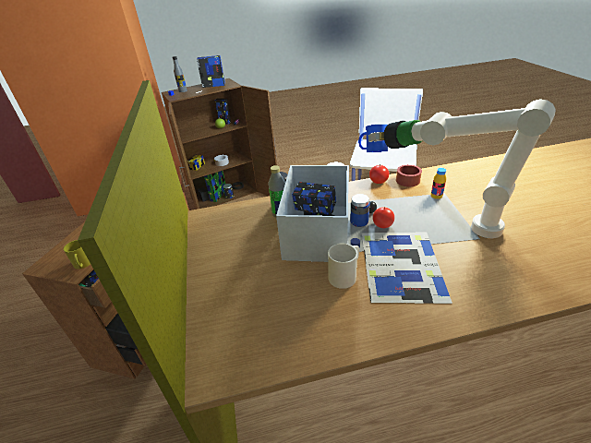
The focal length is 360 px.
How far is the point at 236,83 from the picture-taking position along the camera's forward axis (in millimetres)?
2661

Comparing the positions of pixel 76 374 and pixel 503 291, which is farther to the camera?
pixel 76 374

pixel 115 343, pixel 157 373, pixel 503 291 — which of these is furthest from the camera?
pixel 115 343

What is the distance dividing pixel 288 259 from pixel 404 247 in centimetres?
36.5

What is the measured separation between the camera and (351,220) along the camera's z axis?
1.224m

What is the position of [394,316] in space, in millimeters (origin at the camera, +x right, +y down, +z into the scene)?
(254, 243, 925)

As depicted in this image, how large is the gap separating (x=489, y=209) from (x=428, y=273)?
0.290 m

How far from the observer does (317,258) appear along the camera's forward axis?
3.597 feet

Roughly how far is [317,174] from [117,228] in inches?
31.16

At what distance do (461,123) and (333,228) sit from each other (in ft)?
1.473

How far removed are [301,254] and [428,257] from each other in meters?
0.384

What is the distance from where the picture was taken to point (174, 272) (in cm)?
92.4

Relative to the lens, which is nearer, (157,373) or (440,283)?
(157,373)

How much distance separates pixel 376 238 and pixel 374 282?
197 mm

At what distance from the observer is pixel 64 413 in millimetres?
1684

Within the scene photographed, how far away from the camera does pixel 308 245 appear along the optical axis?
106.7 cm

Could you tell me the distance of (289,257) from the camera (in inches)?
43.54

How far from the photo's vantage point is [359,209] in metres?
1.176

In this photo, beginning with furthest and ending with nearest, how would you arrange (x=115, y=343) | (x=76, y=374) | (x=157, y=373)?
(x=76, y=374)
(x=115, y=343)
(x=157, y=373)

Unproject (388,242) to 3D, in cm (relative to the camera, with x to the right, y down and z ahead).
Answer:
(29.6, 6.6, 115.3)

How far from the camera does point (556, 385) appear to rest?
1.640 m

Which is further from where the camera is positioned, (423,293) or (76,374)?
(76,374)

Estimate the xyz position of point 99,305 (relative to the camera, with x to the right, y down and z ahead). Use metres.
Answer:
(-0.801, 0.345, 1.474)
